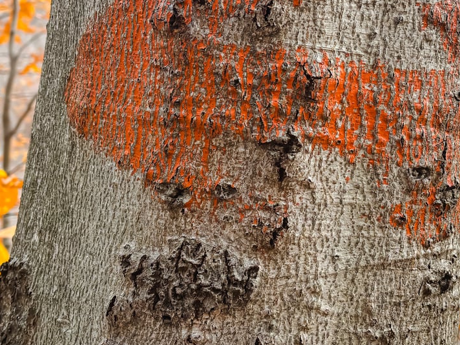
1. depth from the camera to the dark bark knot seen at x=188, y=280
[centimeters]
46 cm
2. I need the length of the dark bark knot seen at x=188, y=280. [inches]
3 in
